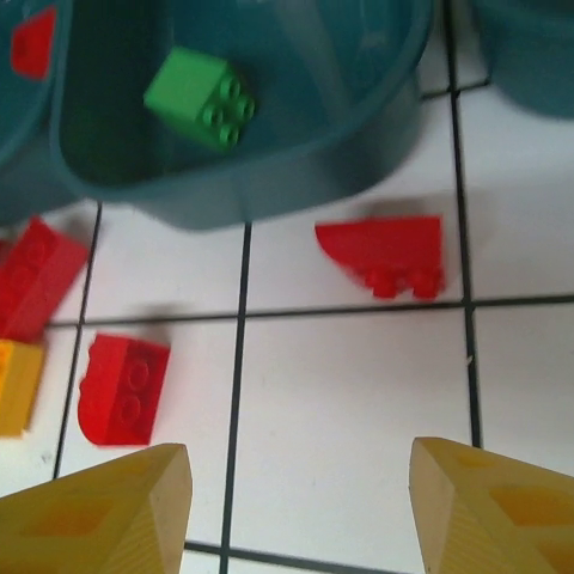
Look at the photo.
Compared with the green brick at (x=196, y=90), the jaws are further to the right in the image.
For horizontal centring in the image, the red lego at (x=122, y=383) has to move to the right.
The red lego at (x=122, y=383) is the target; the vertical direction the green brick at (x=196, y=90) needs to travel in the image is down.
